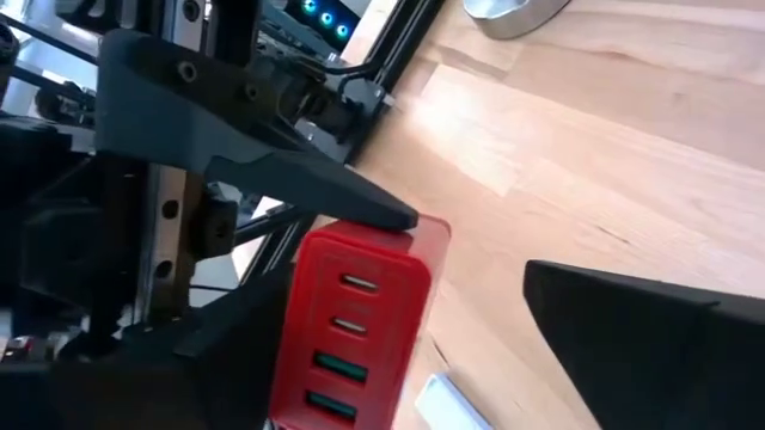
> Left or right of the gripper: the glossy red USB charger block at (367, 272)? Reply in plain English.
Left, no doubt.
> up or down, end-effector frame, gripper line to the glossy red USB charger block, how far
Use cm. No need to be exact. Reply in plain English.
Moving 2 centimeters up aligns it.
> Distance of the glossy red USB charger block from the lens? Use cm. No need to be exact. Reply in plain English.
8 centimeters.
